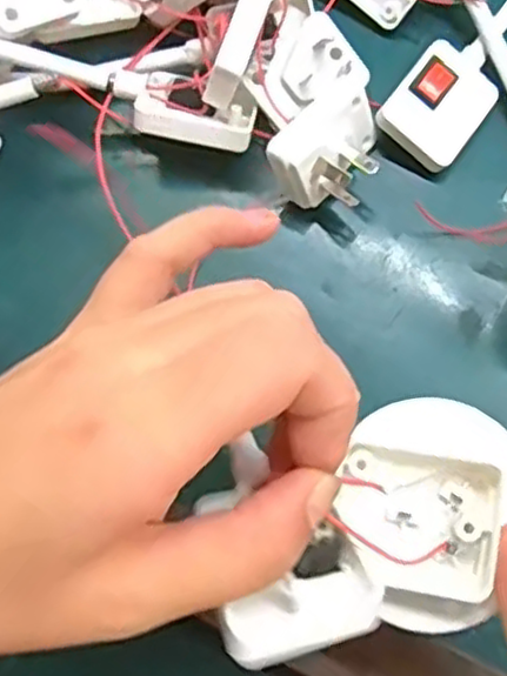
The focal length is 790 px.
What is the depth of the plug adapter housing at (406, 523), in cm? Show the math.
Endpoints: (332, 504), (501, 530)
Physical span ≈ 4.9 cm
Span in pixels = √((501 - 332)² + (530 - 504)²) = 171 px
Depth = focal length · physical span / span in pixels = 790 · 4.9 / 171 = 22.6 cm
